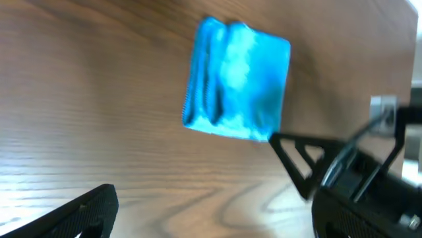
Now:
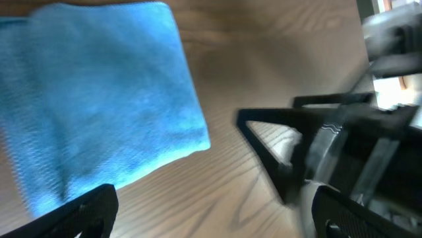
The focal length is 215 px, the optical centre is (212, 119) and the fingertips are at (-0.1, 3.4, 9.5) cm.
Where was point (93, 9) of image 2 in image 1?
[257, 33]
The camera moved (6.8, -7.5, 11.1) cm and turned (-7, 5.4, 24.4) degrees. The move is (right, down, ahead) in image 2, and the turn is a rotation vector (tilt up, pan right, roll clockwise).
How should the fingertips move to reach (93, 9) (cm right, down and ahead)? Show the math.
Match in image 1: (257, 33)
Lens distortion: small
Corrected for the turn = (257, 33) rotated by (7, -5.4, -24.4) degrees = (192, -5)
Shift in x = 192 - 93 = 99 px
Pixels from centre = 192 - 212 = -20 px
Depth = (focal length · move right - pixels from centre · move ahead) / shift = (215 · 6.8 - (-20) · 11.1) / 99 = (1462 - (-222)) / 99 = 1684 / 99 = 17.0 cm
Right of the camera = (x - centre x) · depth / focal length = (93 - 212) · 17.0 / 215 = -9.4 cm
Down from the camera = (y - centre y) · depth / focal length = (9 - 119) · 17.0 / 215 = -8.7 cm
Offset = (right, down, depth) - fingertips = (-9.4, -8.7, 17.0) - (-0.1, 3.4, 9.5) = (-9.3, -12.1, 7.5) cm
Between the fingers? no
